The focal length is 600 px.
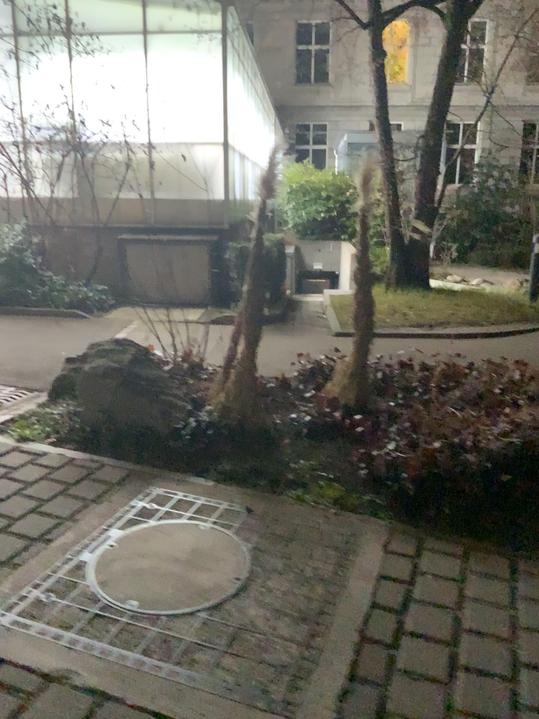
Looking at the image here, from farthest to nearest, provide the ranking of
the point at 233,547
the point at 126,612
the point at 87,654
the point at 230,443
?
1. the point at 230,443
2. the point at 233,547
3. the point at 126,612
4. the point at 87,654

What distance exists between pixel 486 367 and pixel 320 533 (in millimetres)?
2361

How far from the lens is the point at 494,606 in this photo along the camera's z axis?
236 centimetres

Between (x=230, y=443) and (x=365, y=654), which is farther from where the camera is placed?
(x=230, y=443)

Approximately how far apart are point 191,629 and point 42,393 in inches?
112

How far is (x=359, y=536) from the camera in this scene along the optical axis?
9.15ft

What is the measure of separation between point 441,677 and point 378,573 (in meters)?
0.56

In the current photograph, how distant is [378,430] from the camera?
354 cm

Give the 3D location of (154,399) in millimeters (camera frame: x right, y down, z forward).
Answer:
(-718, 297, 3766)

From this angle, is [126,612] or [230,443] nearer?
[126,612]

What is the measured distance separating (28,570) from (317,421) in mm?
2108

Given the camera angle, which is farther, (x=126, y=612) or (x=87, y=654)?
(x=126, y=612)

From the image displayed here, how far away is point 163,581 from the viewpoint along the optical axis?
239 centimetres

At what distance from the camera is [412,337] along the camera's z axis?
4.86m

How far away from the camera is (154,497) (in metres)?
3.07

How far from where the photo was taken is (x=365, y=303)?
4066 mm

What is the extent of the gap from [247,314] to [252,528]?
4.34ft

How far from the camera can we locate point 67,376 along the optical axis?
14.6 feet

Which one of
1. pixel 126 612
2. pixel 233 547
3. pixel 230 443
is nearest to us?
pixel 126 612

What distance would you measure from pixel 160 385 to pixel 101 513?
3.74ft

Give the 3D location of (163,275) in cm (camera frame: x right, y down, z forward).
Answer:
(-81, -59, 461)

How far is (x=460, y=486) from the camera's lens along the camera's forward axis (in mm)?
3107

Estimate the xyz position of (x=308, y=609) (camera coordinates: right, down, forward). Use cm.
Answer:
(15, 98, 227)
